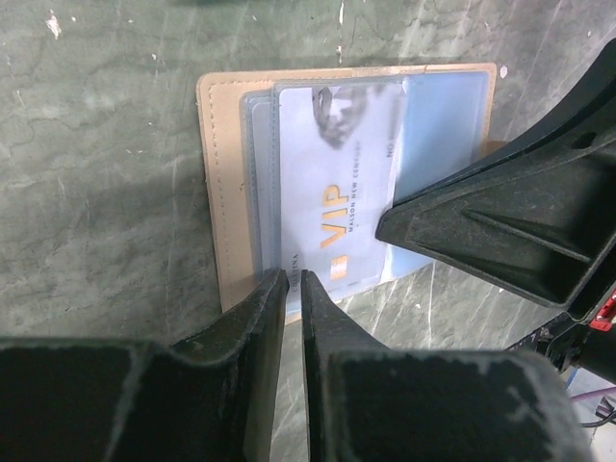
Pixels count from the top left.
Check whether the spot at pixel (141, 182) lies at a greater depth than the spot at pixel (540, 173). No.
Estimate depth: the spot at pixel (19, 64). 93 millimeters.
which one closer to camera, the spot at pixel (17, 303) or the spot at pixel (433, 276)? The spot at pixel (17, 303).
